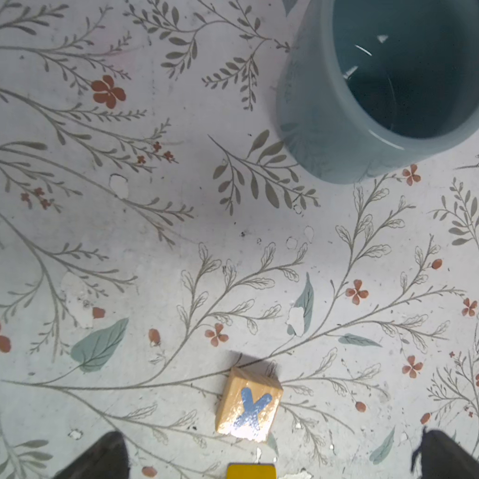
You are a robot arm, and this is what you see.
Input: In the camera's view, which direction should the gripper travel to reach the teal cup, left or right?
Output: right
Input: A person stands in front of the camera, facing it. Which of their hands, left or right, is nearer to the teal cup?
Output: left
